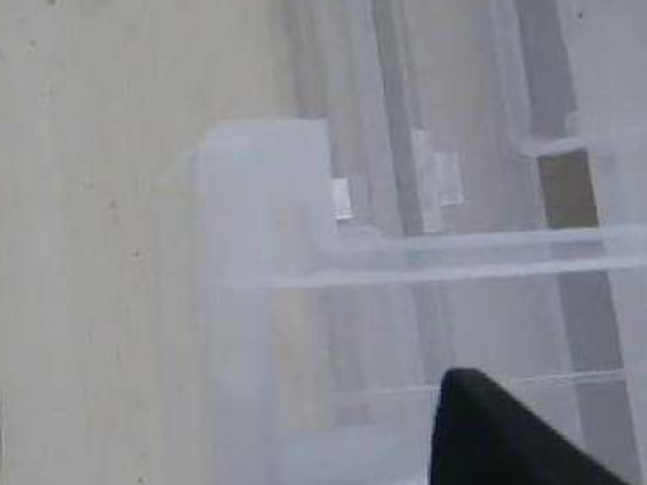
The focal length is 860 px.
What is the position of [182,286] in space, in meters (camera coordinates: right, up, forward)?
(-0.055, -0.017, 0.331)

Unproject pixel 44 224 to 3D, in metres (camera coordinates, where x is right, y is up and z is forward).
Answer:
(-0.103, 0.007, 0.310)

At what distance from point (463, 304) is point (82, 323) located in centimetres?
14.3

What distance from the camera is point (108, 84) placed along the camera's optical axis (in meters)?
0.323

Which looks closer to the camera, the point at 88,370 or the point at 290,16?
the point at 88,370

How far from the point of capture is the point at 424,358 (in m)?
0.334

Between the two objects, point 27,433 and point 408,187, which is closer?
point 27,433

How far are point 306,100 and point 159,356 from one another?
120mm

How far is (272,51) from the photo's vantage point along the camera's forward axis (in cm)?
35.0

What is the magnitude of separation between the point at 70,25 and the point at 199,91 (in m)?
0.056

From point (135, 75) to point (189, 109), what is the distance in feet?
0.081

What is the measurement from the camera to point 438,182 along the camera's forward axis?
1.162 ft

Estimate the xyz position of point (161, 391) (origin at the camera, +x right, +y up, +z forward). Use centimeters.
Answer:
(-6.1, -5.6, 32.3)

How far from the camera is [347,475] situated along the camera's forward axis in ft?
0.513

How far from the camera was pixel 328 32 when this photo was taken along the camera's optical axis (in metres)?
0.357

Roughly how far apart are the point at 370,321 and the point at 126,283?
97mm

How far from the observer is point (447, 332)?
1.092 ft

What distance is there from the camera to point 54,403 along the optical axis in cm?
30.8

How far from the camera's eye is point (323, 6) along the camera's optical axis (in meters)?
0.357

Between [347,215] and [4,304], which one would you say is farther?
[347,215]

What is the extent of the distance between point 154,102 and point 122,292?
2.96 inches
